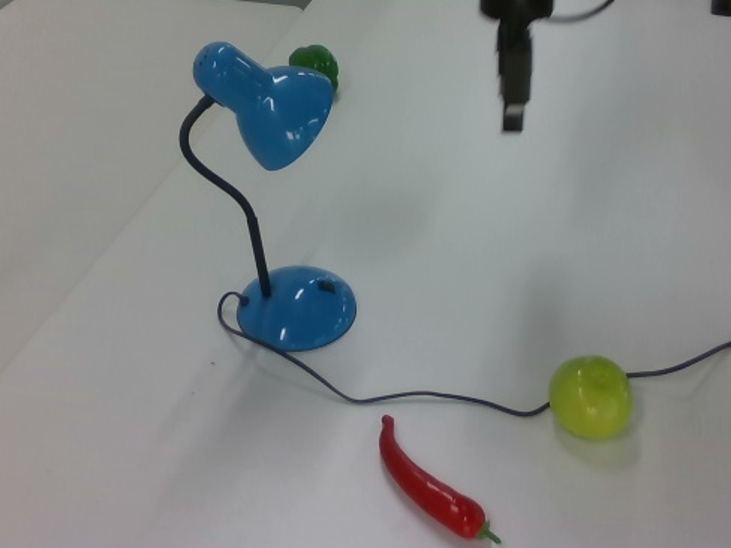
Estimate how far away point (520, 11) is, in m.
0.89
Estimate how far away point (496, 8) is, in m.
0.90
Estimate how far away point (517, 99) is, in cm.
90.4
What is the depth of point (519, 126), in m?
0.94
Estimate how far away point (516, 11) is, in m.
0.89
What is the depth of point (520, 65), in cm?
88.6
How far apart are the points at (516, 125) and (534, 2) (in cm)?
12.5
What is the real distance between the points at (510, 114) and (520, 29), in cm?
8.7
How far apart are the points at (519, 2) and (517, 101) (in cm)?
9.5
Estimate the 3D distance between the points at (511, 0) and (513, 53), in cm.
5.1
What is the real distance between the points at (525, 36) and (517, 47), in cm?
1.9
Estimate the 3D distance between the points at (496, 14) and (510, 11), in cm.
1.4
